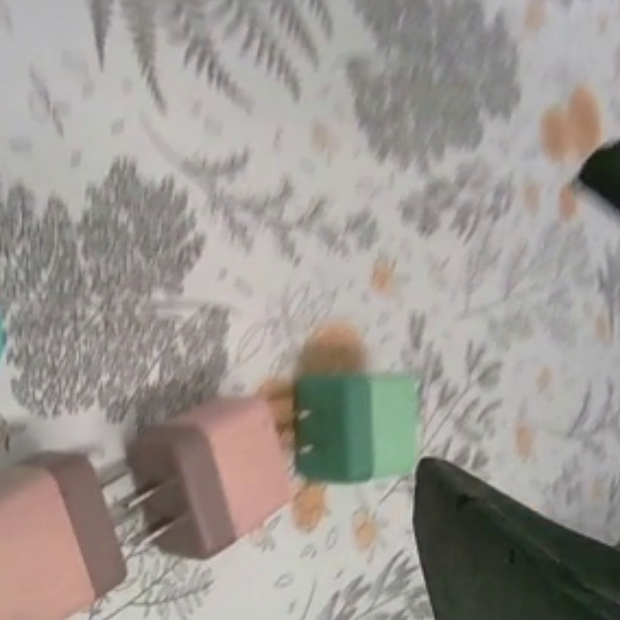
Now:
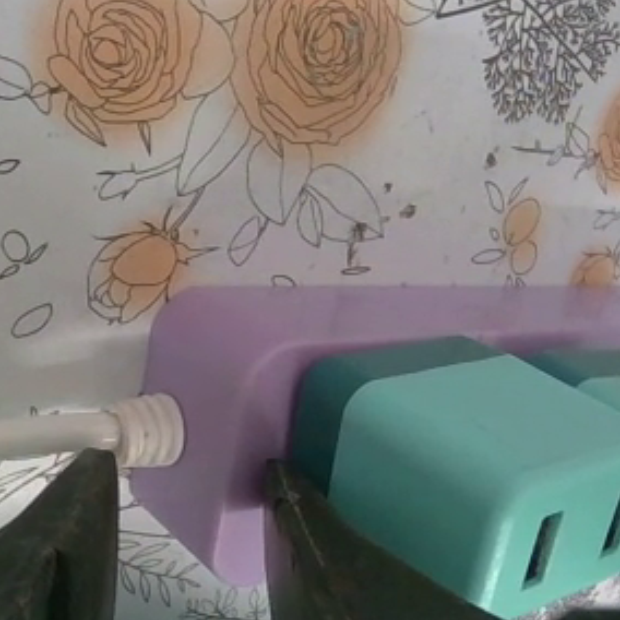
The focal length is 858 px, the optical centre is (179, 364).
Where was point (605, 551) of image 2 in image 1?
moved
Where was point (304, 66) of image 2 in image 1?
out of view
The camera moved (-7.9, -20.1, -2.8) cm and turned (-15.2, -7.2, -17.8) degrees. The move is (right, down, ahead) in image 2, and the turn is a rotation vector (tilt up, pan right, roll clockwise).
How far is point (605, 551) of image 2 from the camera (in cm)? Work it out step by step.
In image 1: it moved, so can't triangulate
Depth by eye ≈ 13.1 cm
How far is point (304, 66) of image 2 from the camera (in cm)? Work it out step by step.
In image 1: out of view, so can't triangulate
Depth by eye ≈ 16.1 cm
